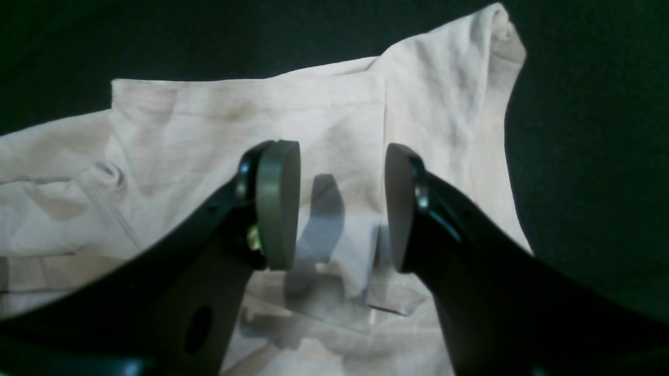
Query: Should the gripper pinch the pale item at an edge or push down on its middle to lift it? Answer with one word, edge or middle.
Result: Edge
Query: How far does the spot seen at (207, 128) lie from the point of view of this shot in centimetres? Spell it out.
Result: Eighteen centimetres.
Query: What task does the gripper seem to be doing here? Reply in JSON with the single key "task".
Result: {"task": "handling a cloth or garment, perhaps to fold it or spread it out"}
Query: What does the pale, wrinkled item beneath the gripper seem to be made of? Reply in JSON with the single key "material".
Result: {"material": "fabric"}
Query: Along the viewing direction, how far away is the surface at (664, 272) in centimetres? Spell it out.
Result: Sixteen centimetres.
